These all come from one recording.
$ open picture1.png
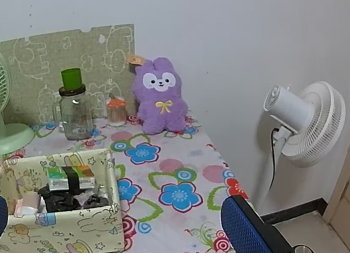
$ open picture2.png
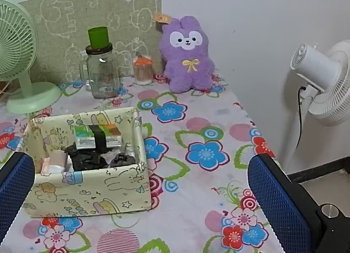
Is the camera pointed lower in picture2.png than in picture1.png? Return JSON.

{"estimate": "yes"}

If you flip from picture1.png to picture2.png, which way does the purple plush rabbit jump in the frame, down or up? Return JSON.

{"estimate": "up"}

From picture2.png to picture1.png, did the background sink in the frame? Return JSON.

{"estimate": "yes"}

